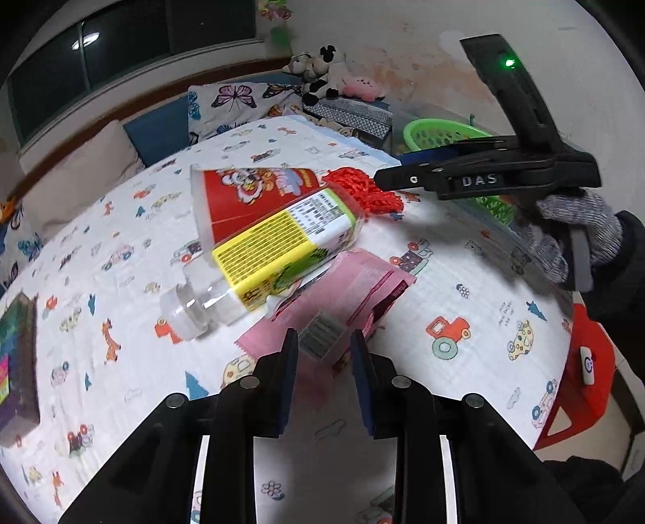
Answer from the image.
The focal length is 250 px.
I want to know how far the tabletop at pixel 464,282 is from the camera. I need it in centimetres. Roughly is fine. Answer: 21 centimetres.
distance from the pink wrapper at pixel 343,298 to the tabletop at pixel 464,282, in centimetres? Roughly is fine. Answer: 13 centimetres.
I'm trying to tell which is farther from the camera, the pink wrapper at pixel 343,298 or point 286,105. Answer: Point 286,105.
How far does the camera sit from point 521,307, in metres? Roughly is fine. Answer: 0.19 metres.
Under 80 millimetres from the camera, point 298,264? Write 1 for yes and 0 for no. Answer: 0
